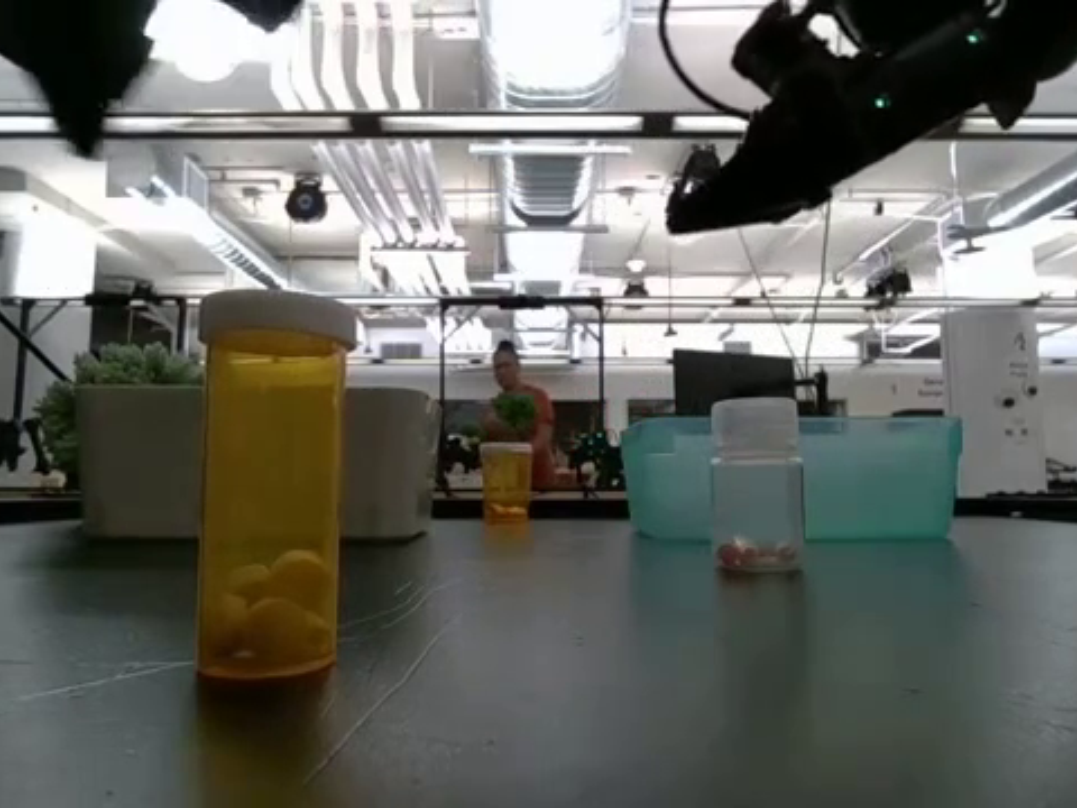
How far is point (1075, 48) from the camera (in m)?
0.422
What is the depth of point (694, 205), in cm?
44.8
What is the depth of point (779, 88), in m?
0.387
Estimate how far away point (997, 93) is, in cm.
43.5
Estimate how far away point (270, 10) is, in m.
0.332
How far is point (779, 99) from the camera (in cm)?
47.6
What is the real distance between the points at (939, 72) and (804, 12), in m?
0.086
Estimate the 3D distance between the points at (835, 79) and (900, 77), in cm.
8.6
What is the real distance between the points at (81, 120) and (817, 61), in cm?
33.1
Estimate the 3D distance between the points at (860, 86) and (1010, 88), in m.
0.084
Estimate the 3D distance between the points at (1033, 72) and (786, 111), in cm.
13.4
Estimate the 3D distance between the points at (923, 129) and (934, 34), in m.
0.051
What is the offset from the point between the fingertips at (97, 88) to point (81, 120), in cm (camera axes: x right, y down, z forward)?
-1.6, 0.4, 1.7
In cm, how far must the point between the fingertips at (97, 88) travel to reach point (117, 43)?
2.7
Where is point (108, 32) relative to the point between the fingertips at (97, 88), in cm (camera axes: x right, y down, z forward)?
1.6, -0.8, -2.1
